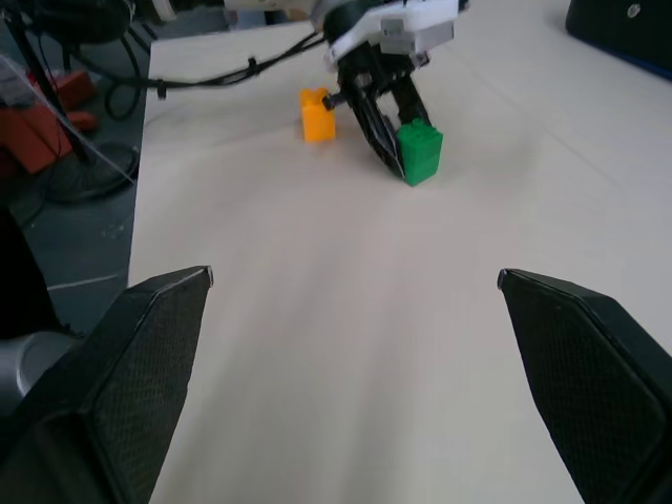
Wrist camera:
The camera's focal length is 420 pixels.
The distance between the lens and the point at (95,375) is 2.2 in.
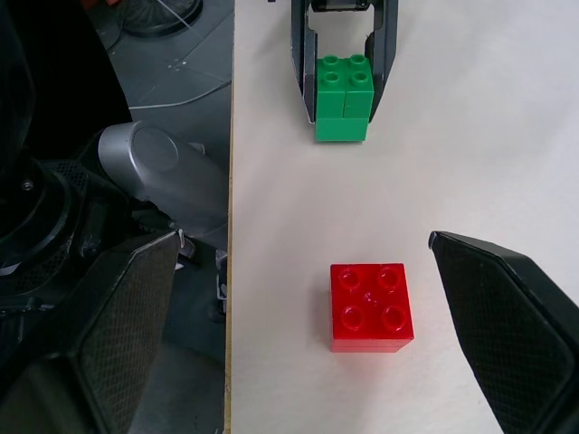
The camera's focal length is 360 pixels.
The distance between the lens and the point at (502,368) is 2.7 in.
